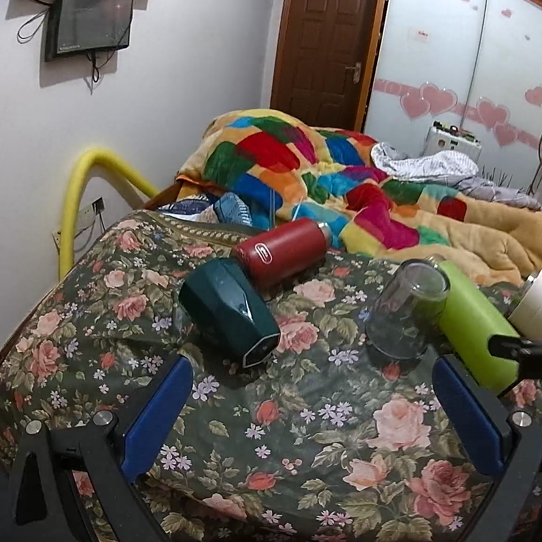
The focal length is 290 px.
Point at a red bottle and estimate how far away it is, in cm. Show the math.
Location: (289, 249)
Endpoints: (274, 229), (297, 273)
Apparent span = √((297 − 274)² + (273 − 229)²) = 50 px
Real span ≈ 5.8 cm
Depth = focal length × real span / apparent span = 290 × 5.8 / 50 = 33.6 cm
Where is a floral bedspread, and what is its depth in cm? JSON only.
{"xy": [325, 461], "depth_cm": 20.0}
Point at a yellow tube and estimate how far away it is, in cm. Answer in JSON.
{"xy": [94, 156], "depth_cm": 87.0}
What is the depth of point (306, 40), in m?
2.04
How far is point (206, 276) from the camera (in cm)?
24.7
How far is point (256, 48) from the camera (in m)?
1.96
